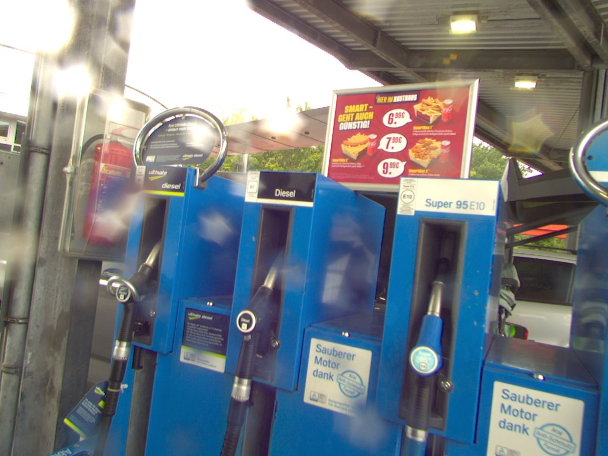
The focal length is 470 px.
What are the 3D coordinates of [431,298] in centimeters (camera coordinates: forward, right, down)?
(229, 59, 32)

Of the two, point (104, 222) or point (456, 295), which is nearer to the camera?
point (104, 222)

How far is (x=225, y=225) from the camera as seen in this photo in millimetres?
1454

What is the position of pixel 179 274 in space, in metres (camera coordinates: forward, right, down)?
(2.88, -0.79, 0.28)

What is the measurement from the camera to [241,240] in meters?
1.57

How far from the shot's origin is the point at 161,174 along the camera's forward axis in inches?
54.2

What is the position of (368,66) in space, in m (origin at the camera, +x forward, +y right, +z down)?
(1.40, 0.18, -0.45)

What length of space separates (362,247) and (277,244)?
1.47 feet

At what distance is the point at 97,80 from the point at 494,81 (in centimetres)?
149

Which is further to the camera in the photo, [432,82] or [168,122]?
[168,122]

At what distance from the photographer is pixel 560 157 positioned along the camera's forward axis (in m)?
14.9

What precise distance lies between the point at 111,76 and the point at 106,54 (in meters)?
0.08

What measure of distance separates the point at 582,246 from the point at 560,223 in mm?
926

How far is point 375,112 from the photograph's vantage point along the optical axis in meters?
1.48

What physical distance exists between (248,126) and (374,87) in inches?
498

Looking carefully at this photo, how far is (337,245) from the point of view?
4.29 feet

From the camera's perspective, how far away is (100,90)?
1.86 metres

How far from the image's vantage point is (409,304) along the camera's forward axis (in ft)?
7.91

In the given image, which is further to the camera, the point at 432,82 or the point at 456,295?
the point at 456,295

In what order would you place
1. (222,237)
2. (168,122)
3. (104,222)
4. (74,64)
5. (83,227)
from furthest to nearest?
(74,64), (83,227), (104,222), (222,237), (168,122)

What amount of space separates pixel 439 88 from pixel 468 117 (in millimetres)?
182

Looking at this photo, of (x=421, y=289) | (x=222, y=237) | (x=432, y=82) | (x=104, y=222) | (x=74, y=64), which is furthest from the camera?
(x=421, y=289)

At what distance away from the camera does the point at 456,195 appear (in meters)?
1.22
